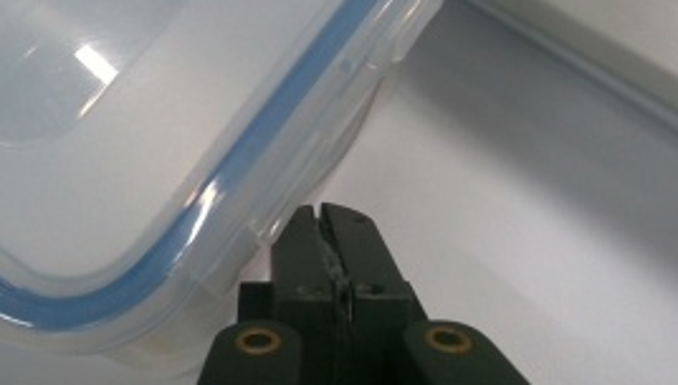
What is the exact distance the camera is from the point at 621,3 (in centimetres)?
16.8

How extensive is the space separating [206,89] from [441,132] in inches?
2.78

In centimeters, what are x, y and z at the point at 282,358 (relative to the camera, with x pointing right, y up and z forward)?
(-0.7, -2.1, 6.7)

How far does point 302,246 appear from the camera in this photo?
3.74 inches

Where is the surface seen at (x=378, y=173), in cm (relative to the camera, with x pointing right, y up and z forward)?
(1.0, 0.5, 15.6)

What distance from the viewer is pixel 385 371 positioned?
0.257ft

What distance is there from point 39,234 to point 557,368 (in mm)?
136

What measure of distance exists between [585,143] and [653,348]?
0.187 ft

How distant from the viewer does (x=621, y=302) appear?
0.143 meters

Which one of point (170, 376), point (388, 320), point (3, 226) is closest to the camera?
point (388, 320)

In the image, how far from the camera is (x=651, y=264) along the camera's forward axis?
5.83 inches

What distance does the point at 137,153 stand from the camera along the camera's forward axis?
0.155 metres

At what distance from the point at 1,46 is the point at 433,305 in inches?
6.29

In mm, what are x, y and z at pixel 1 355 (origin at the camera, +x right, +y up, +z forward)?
(-85, -41, 127)

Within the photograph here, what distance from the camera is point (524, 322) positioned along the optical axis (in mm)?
139

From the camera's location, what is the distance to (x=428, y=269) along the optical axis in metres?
0.144

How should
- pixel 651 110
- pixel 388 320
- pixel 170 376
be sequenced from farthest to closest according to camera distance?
1. pixel 651 110
2. pixel 170 376
3. pixel 388 320

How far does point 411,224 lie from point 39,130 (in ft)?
0.379

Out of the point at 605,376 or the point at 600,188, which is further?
the point at 600,188

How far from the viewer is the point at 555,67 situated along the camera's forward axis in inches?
6.91

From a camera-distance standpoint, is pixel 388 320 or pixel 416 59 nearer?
pixel 388 320

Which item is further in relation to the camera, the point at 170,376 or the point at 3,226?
the point at 3,226

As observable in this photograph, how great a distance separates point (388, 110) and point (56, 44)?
0.111 meters
